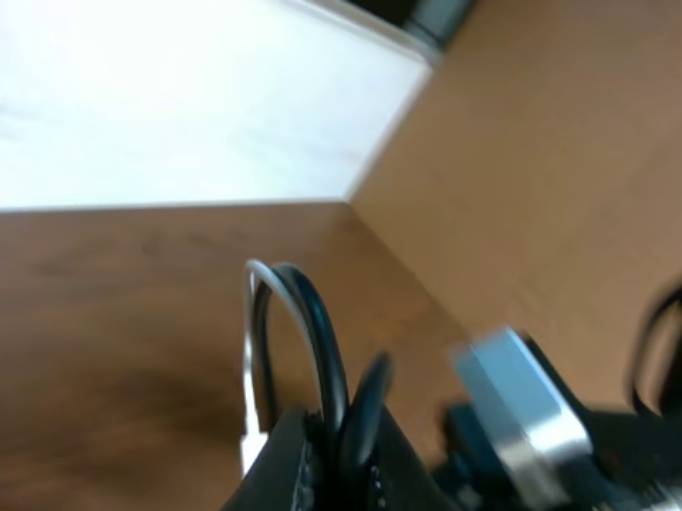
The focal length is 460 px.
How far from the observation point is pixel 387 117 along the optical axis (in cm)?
100.8

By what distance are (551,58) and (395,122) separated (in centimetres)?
33.1

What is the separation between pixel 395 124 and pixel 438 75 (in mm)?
134

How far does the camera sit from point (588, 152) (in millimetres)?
813

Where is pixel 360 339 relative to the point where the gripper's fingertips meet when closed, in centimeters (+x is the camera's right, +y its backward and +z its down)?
(3.5, -67.1, 10.6)

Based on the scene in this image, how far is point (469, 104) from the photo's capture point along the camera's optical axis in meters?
0.933

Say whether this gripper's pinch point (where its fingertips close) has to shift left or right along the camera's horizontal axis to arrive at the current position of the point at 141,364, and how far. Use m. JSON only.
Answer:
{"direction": "left", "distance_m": 0.223}

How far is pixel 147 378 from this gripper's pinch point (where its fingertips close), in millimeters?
474

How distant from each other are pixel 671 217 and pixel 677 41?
276mm

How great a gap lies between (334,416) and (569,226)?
869 mm

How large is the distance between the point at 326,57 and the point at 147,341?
1.730 ft

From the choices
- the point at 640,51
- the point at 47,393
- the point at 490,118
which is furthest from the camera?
the point at 490,118

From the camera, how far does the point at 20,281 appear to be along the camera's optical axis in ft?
1.661

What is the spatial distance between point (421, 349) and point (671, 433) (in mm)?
667

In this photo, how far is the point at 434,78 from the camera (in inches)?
38.42

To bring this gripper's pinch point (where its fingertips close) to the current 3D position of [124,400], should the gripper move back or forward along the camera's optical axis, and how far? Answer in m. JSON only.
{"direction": "forward", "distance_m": 0.378}

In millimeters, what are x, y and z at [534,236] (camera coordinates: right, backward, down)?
(364, -876, -36)

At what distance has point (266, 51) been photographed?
674 mm

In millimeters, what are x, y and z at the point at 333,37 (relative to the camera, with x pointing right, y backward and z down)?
(-13, -746, -354)

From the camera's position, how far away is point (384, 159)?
3.473ft

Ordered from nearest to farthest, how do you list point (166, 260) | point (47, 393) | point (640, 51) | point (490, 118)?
1. point (47, 393)
2. point (166, 260)
3. point (640, 51)
4. point (490, 118)

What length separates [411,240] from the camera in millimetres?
1032

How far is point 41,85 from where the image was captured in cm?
49.7

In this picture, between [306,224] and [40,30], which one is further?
[306,224]

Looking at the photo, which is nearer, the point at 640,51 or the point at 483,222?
the point at 640,51

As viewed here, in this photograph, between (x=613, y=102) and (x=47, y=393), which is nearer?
(x=47, y=393)

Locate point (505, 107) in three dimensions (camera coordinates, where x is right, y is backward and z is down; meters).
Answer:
(0.314, -0.892, -0.285)
